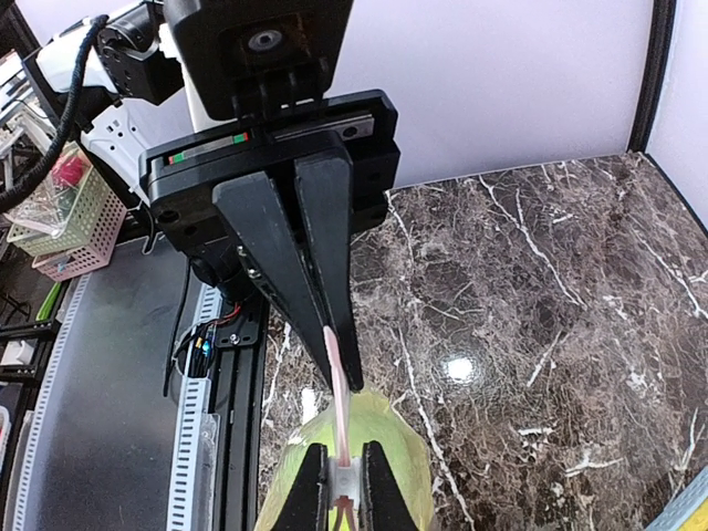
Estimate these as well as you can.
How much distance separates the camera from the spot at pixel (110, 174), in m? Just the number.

0.60

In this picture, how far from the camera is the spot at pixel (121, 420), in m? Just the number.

0.47

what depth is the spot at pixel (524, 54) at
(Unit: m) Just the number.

0.48

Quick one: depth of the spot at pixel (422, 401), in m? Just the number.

0.40

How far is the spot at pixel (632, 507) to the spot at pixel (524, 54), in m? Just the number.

0.62

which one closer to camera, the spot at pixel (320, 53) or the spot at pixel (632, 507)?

spot at pixel (320, 53)

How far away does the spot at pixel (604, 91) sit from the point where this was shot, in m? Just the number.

0.51

